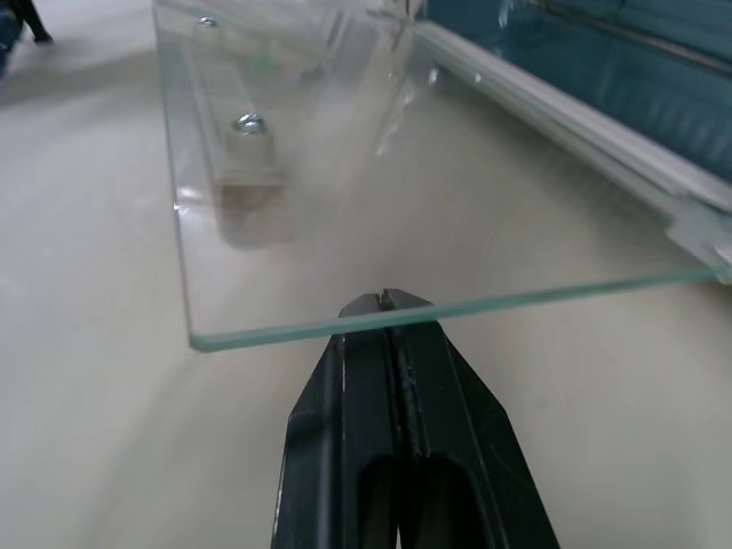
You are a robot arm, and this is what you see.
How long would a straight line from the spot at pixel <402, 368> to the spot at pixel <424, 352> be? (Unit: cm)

It comes to 0.4 centimetres.

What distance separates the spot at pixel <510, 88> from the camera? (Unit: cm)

20.9 centimetres or so.

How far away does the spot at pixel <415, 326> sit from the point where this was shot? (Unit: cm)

Looks like 7.5 centimetres.

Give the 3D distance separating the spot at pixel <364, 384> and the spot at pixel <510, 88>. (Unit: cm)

Approximately 19.0 centimetres.

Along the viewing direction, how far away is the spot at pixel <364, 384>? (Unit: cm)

Depth: 6.4 centimetres.

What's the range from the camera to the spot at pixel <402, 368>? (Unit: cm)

It's about 6.8 centimetres away.

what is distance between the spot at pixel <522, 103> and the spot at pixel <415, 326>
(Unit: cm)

It comes to 16.7 centimetres.

